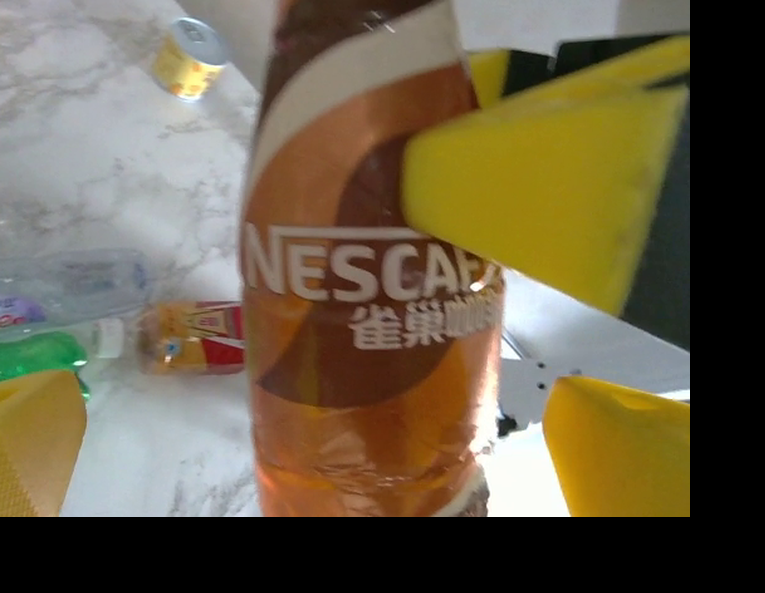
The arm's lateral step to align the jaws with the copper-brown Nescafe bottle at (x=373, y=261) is 10 mm to the right.
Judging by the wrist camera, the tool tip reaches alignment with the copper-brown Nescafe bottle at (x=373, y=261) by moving up.
